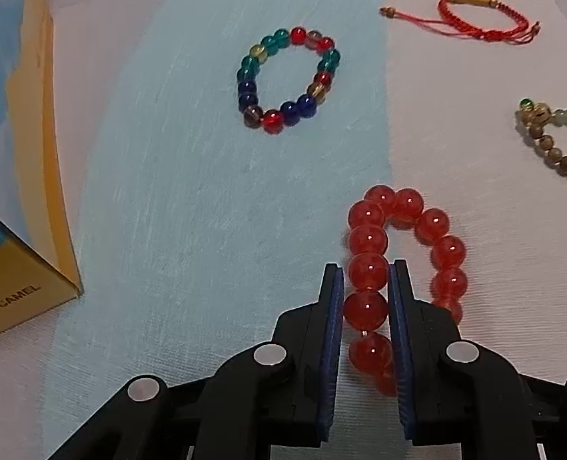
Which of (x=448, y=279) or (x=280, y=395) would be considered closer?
(x=280, y=395)

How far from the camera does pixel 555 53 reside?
0.211m

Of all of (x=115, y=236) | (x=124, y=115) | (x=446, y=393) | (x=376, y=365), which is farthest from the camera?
(x=124, y=115)

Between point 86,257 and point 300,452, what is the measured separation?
11.7 centimetres

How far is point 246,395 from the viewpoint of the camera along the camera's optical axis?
71mm

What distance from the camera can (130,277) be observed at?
0.162 meters

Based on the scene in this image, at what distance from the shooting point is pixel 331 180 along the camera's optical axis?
0.579 ft

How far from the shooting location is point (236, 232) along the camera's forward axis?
16.8cm

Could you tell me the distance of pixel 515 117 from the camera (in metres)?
0.186

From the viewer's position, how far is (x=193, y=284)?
160 millimetres

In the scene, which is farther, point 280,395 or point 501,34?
point 501,34

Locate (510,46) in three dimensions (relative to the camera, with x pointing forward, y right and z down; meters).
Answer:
(0.212, 0.141, -0.116)

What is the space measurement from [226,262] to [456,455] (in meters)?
0.116

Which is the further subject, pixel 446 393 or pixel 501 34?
pixel 501 34

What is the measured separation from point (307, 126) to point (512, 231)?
10.7cm

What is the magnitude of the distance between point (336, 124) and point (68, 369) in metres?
0.164

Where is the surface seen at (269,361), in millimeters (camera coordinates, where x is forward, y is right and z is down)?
(79, -3, 26)

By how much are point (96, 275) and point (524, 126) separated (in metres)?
0.216

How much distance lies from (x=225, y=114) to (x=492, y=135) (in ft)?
0.440

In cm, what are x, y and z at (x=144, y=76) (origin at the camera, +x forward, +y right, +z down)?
(21.0, -8.1, -8.3)

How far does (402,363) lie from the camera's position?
79mm

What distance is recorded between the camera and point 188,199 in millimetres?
176

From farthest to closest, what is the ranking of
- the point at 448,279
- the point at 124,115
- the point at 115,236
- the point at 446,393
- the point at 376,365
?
the point at 124,115 > the point at 115,236 > the point at 448,279 > the point at 376,365 > the point at 446,393
